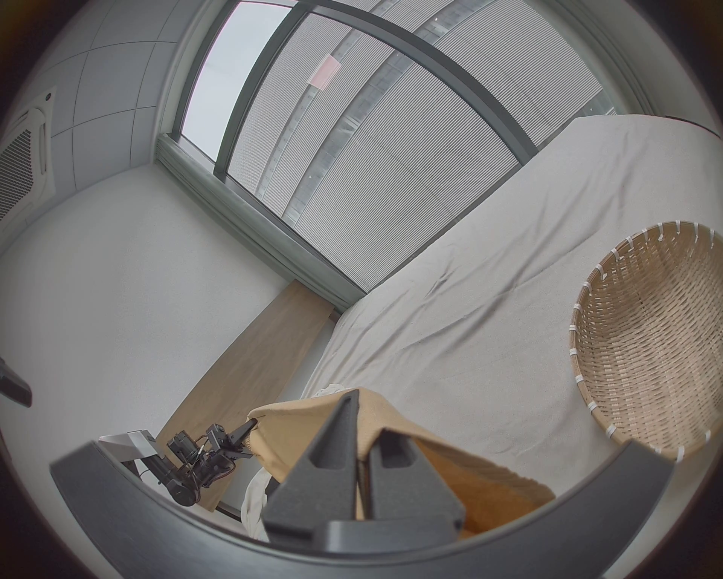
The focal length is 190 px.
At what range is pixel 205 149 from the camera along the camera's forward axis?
4.018 feet

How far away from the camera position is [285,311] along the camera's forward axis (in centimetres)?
129.0

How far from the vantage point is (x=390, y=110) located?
2.691 ft

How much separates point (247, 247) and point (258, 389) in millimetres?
1092

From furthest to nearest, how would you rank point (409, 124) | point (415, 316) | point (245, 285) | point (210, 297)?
point (245, 285) > point (210, 297) > point (409, 124) > point (415, 316)

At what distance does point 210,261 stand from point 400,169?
4.592 feet

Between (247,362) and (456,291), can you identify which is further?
(247,362)

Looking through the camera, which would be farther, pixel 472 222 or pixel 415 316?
pixel 472 222

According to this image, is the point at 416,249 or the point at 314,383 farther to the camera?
the point at 416,249

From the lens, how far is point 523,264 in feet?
1.210

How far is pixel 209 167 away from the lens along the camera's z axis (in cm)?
123.3

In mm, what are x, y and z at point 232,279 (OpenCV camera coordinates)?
(-909, -73, 1223)

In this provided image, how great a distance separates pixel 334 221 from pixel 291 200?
37.1cm

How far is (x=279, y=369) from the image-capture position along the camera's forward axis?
1.040 metres

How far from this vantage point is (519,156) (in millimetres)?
704

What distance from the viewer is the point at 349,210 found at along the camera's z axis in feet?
4.006

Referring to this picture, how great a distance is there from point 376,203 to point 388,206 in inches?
3.03

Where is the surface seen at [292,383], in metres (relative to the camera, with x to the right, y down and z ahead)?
(-0.418, 0.566, 1.082)

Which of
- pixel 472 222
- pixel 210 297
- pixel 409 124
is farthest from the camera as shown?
pixel 210 297

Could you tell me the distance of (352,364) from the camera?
0.768 m

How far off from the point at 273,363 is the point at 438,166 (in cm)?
145.1

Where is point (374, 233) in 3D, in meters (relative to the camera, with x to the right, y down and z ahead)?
(0.090, -0.368, 1.251)

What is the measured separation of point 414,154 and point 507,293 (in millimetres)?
939
